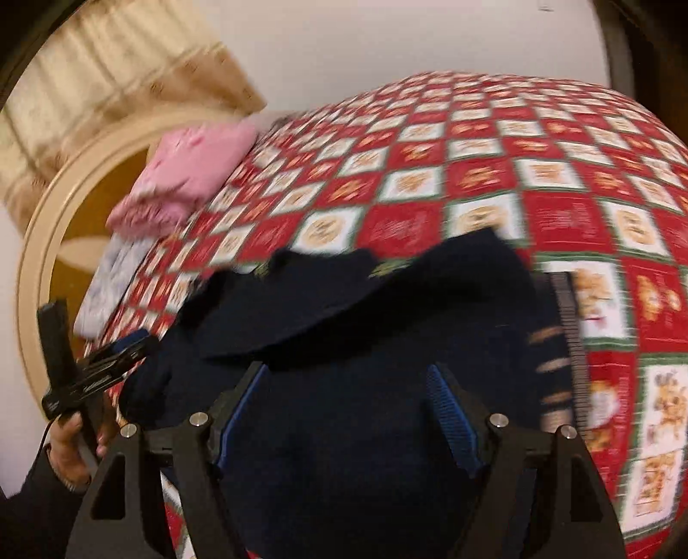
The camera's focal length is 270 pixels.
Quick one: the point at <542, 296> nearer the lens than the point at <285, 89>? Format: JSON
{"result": true}

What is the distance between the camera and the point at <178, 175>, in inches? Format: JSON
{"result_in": 24.6}

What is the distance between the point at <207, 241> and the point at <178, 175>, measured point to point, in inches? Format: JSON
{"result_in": 14.1}

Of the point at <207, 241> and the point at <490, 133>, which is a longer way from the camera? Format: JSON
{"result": "point at <207, 241>"}

